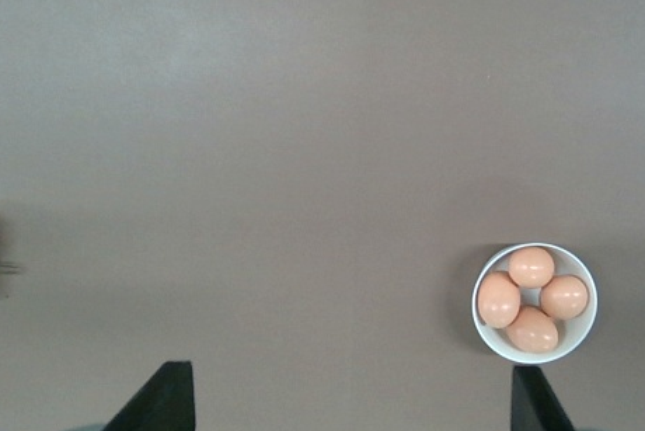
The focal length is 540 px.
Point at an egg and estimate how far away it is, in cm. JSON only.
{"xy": [497, 295], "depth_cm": 51.4}
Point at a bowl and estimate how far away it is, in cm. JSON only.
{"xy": [575, 330], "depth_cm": 51.9}
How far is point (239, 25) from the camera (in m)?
0.533
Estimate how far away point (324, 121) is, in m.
0.543
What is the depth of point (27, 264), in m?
0.564
